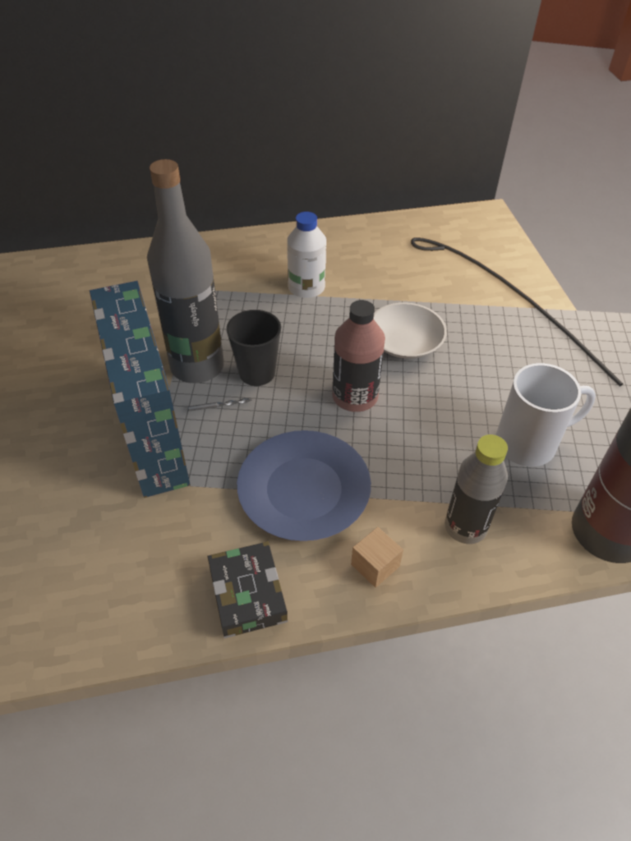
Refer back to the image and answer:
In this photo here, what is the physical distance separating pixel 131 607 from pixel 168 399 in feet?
0.746

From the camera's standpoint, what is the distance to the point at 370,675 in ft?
4.367

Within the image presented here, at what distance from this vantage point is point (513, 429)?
2.768ft

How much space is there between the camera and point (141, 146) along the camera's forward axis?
1105 mm

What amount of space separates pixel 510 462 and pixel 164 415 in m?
0.431

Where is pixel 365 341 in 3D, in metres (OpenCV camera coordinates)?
(0.060, -0.096, 0.843)

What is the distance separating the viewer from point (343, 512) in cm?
81.5

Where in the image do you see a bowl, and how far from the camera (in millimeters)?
[410,329], 1029 millimeters

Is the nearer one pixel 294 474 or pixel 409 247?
pixel 294 474

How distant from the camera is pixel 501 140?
48.32 inches

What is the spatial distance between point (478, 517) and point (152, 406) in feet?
1.209

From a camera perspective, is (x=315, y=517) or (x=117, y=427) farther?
(x=117, y=427)

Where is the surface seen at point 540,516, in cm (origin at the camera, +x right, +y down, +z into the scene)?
(26.6, 11.3, 82.9)

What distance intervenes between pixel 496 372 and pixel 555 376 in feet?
0.452

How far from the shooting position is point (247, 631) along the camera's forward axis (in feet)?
2.396

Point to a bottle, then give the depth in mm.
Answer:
[477, 491], 725 mm

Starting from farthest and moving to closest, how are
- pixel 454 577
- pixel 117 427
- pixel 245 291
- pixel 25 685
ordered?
1. pixel 245 291
2. pixel 117 427
3. pixel 454 577
4. pixel 25 685

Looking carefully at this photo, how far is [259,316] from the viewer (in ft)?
3.070

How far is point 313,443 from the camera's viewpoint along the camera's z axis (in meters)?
0.879
